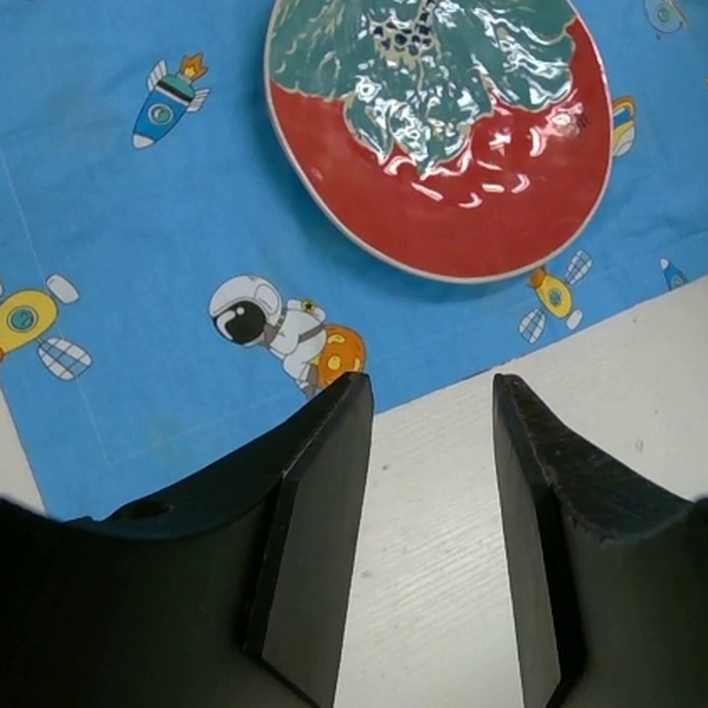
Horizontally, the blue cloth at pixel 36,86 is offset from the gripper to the left.
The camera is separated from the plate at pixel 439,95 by 38 cm.
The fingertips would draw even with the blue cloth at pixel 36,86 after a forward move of 19 cm.
